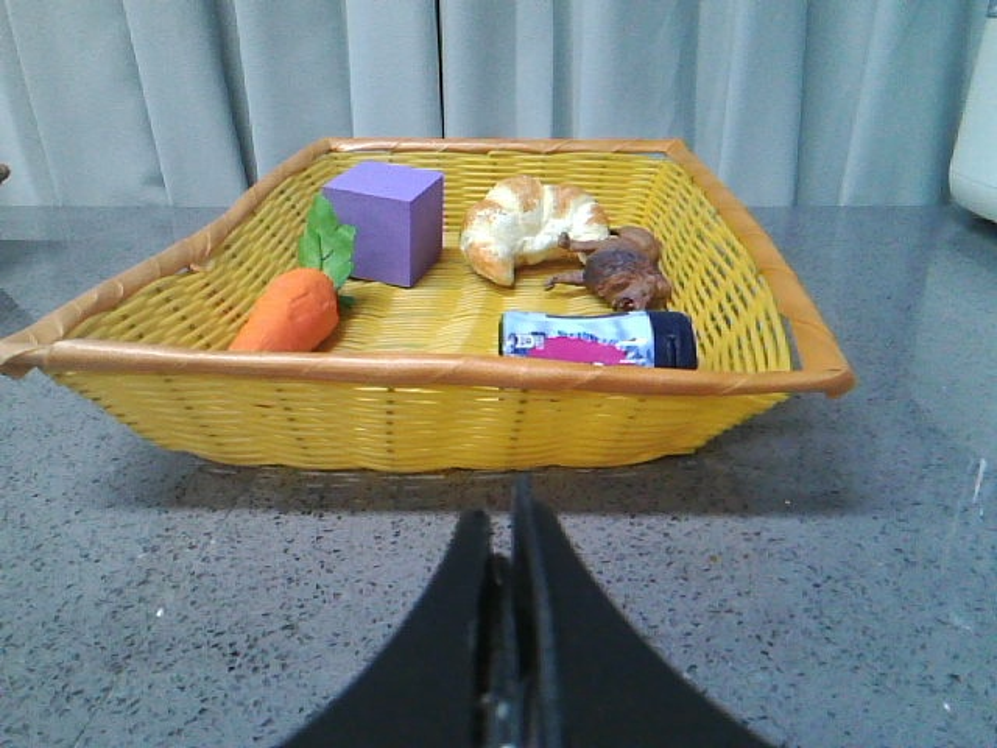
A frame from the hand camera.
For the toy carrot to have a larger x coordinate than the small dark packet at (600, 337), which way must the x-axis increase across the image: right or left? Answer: left
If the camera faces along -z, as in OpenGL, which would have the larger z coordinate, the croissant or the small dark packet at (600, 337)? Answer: the small dark packet
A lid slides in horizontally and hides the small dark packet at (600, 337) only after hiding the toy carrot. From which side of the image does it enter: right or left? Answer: left
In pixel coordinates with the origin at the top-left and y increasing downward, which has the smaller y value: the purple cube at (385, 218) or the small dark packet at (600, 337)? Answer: the purple cube
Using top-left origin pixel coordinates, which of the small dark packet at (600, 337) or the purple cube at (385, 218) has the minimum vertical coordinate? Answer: the purple cube
